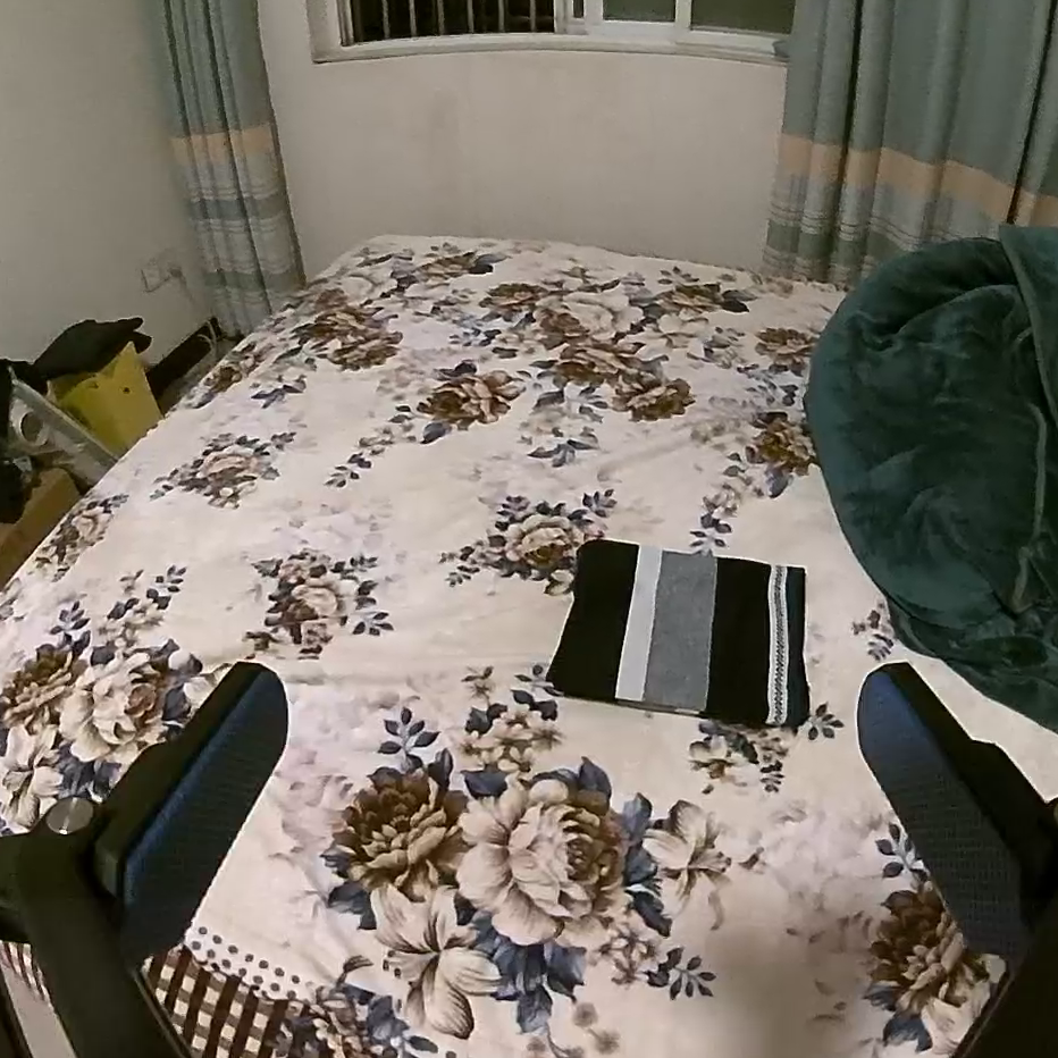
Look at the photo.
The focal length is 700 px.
If I pad the canvas so the yellow box @ (111, 401) ends up centred, which side needs no padding, right or left? Answer: Right
If the yellow box @ (111, 401) were pushed to the right in the image, would it end up nearer the photo's centre? Answer: Yes
